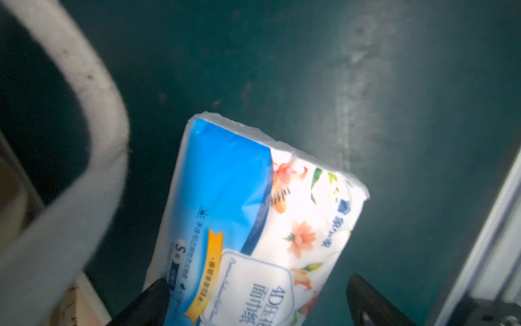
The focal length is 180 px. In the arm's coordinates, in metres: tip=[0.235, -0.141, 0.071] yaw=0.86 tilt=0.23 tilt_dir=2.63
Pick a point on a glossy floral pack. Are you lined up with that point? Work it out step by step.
Glossy floral pack: pixel (263, 211)
Going straight down, the gripper lands at: (258, 274)
Gap right in the picture ≈ 0.003 m
Gap up in the picture ≈ 0.039 m
Picture right, in the arm's axes = (cos(yaw), sin(yaw)) = (cos(0.86), sin(0.86)) = (0.652, 0.758)
Picture up, in the arm's axes = (-sin(yaw), cos(yaw)) = (-0.758, 0.652)
Move = gap right · picture right + gap up · picture up = 0.003 · (0.652, 0.758) + 0.039 · (-0.758, 0.652) = (-0.028, 0.028) m
Goal = tip + move = (0.235, -0.141) + (-0.028, 0.028) = (0.207, -0.113) m
Distance to move = √((-0.028)² + 0.028²) = 0.040 m
Lined up (within 0.02 m)? 0.040 ≥ 0.02, so no
